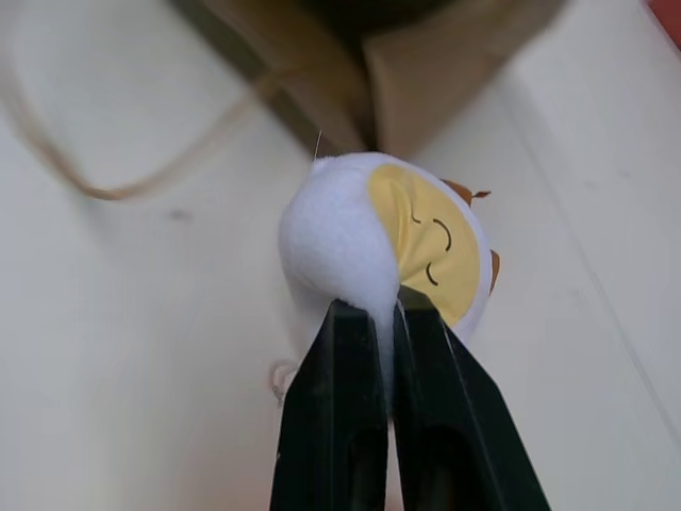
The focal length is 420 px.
Question: Compute the depth of the white egg plush toy @ (372,240) in camera coordinates. Answer in a sentence.
Answer: The camera is separated from the white egg plush toy @ (372,240) by 8.8 cm.

Question: which of the spot at pixel (461,307) and the spot at pixel (621,355) does the camera see from farther away
Answer in a sentence.
Answer: Of the spot at pixel (461,307) and the spot at pixel (621,355), the one farther from the camera is the spot at pixel (621,355).

Question: I'd like the distance from the camera to the spot at pixel (200,203). Answer in a sentence.
Answer: The depth of the spot at pixel (200,203) is 18.5 cm.

Question: What is the distance between the spot at pixel (563,225) and the white egg plush toy @ (372,240), measured point to point? Answer in a sentence.
Answer: The segment joining the spot at pixel (563,225) and the white egg plush toy @ (372,240) has a length of 23.3 cm.

Question: what depth is the spot at pixel (570,186) at
Answer in a sentence.
Answer: The spot at pixel (570,186) is at a depth of 28.7 cm.

